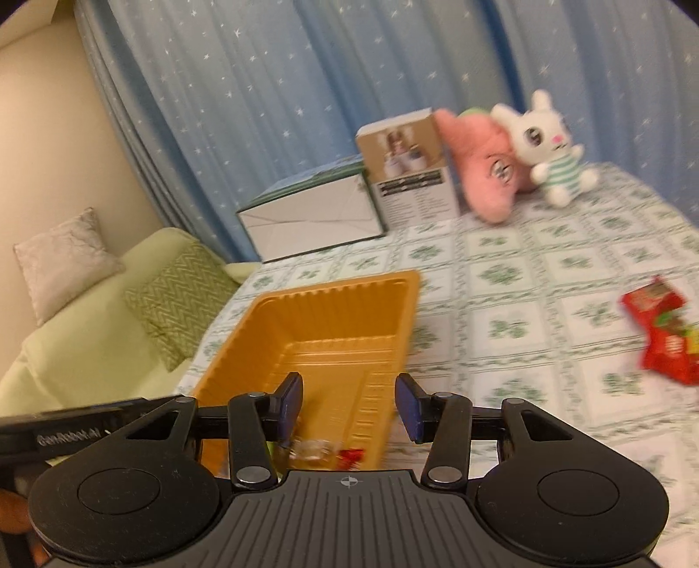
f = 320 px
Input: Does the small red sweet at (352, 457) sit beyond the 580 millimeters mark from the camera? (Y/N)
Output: N
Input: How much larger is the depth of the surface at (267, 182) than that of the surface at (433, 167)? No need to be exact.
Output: Approximately 590 millimeters
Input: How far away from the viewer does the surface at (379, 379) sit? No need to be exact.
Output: Approximately 321 millimeters
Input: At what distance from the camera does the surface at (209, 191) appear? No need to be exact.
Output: Approximately 1237 millimeters
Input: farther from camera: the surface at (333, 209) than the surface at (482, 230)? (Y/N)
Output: Y
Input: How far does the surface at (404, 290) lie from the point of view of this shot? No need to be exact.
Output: Approximately 335 millimeters
